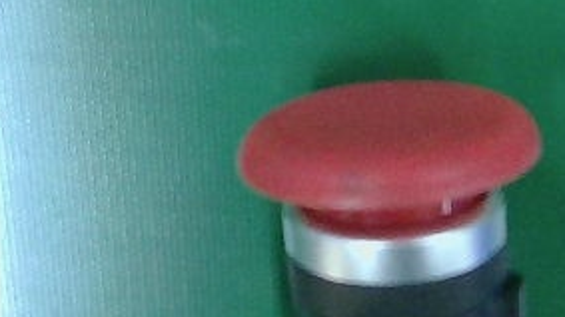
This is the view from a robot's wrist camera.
the red button @ column 388, row 160 major axis length (millimeters): 40
